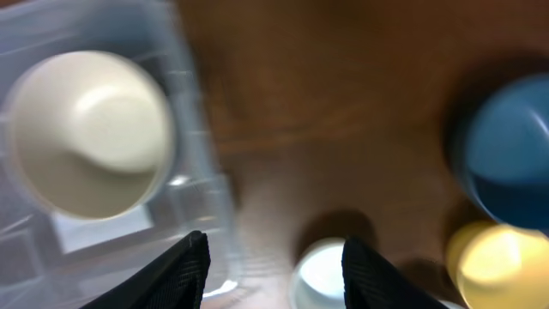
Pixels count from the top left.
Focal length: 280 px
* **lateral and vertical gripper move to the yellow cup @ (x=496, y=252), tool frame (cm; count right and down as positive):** [29.6, 20.1]
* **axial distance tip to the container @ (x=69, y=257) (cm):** 20.8
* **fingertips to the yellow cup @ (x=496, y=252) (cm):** 41.4
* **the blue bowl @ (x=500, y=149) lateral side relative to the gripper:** right
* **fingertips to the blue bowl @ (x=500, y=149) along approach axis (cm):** 25.5
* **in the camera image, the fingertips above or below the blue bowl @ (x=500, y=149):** below
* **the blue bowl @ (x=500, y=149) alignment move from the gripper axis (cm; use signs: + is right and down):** [29.3, 7.2]
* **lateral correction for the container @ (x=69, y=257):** left
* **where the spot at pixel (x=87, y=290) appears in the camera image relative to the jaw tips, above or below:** below
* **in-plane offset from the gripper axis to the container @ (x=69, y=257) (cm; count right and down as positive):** [-27.6, 21.3]
